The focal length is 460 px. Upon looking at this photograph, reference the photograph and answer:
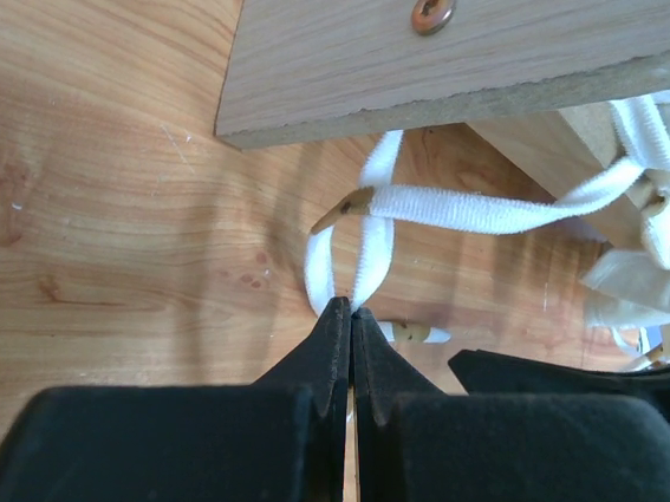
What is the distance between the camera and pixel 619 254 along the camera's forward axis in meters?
0.253

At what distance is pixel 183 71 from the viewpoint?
169 mm

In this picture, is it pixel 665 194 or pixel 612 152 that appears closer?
pixel 612 152

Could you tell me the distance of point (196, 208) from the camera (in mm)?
177

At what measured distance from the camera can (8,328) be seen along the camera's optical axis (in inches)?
5.48

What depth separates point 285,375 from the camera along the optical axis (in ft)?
0.285

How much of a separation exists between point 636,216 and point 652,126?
6.3 cm

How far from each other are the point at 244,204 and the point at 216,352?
0.199 ft

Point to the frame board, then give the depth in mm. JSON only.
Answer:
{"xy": [464, 52], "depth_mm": 101}

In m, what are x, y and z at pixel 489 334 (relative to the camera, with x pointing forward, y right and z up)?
(0.343, 0.117, -0.063)

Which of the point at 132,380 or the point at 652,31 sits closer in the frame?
the point at 652,31

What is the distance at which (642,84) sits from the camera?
80 mm

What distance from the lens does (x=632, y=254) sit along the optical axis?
24.7 cm

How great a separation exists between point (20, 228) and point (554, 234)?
404 mm

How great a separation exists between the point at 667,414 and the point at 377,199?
0.503 ft

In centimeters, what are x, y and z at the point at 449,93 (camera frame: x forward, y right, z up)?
(10.1, 2.5, 3.5)

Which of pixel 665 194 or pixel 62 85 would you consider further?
pixel 665 194

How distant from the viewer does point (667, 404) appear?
7.11 inches

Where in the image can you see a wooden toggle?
(343, 209)
